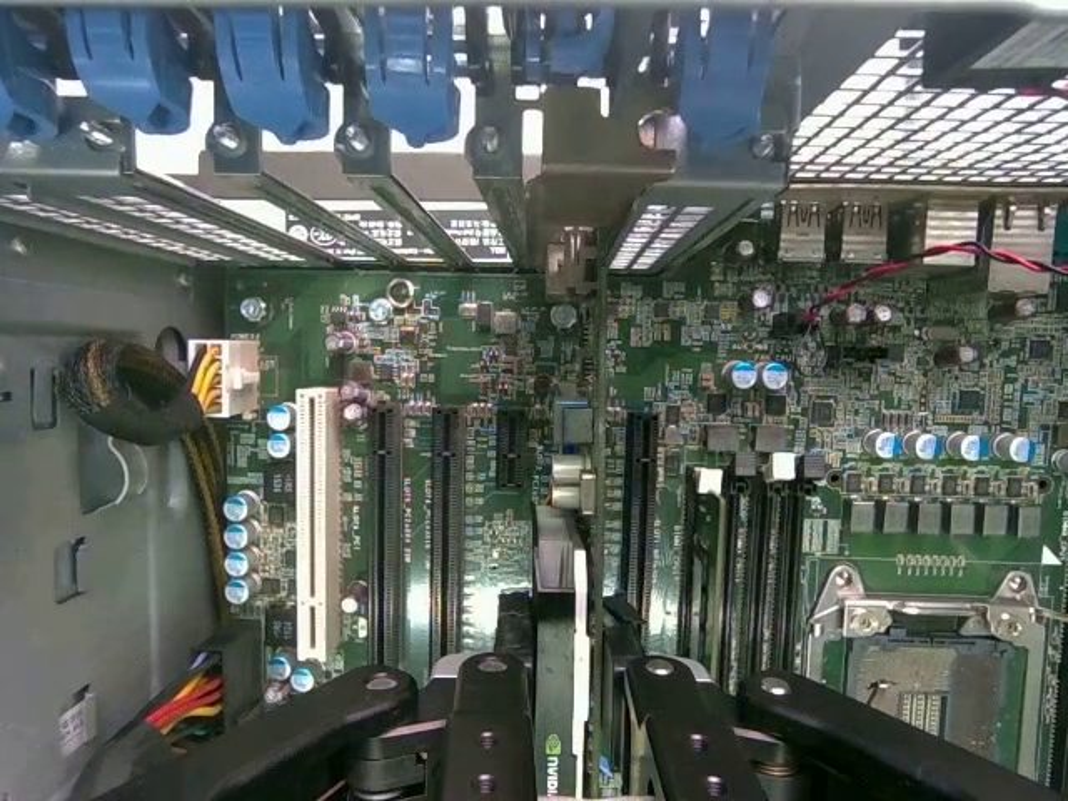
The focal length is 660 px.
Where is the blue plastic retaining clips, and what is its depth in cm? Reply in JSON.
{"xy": [267, 67], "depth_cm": 8.6}
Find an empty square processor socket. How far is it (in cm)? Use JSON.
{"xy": [928, 668], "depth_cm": 21.1}
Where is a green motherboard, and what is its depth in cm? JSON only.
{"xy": [416, 332], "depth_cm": 21.0}
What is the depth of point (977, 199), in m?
0.172
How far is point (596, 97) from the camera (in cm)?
9.7
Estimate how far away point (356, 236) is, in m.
0.159
